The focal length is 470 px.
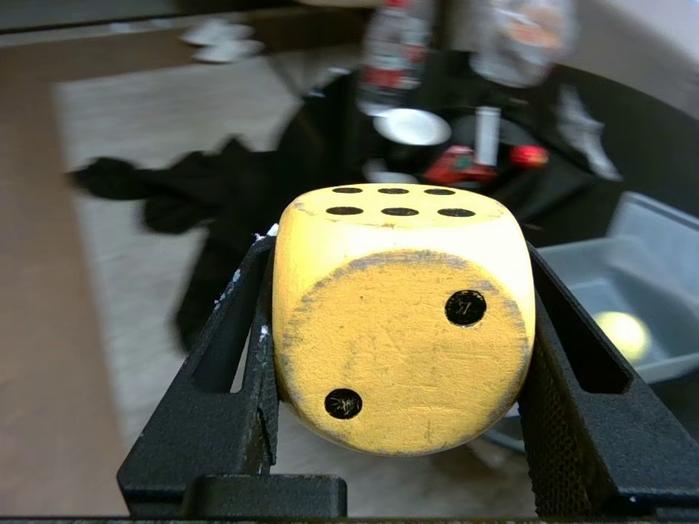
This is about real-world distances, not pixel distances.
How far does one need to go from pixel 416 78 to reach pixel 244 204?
49.0 centimetres

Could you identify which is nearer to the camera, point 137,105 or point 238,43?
point 137,105

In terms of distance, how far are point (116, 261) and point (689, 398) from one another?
1107 millimetres

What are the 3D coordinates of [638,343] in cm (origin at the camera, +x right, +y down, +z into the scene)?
(30.9, 8.8, 50.9)

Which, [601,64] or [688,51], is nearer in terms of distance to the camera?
[688,51]

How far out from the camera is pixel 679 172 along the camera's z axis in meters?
0.814

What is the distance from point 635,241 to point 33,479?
99.7cm

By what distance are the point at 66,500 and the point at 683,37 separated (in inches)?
66.84

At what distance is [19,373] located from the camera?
0.920 metres

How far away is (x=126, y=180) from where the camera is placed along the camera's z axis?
1215 mm

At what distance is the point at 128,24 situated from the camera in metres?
1.898

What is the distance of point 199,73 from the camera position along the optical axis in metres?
1.698

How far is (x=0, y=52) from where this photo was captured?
1.686 meters

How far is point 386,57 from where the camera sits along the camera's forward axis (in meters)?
0.776

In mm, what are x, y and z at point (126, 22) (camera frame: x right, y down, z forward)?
(-888, -949, 1896)

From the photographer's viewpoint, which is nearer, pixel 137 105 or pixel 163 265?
pixel 163 265

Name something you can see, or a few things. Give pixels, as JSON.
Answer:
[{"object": "yellow die", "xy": [401, 313]}]

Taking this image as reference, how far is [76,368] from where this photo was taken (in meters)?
0.936
